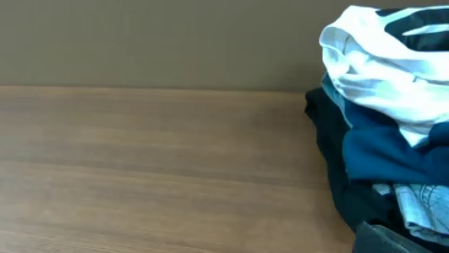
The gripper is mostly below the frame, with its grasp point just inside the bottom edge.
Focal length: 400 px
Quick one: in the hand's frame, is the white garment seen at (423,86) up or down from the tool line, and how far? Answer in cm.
Down by 5.9 cm.
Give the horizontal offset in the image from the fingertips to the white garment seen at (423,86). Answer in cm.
Right by 21.1 cm.
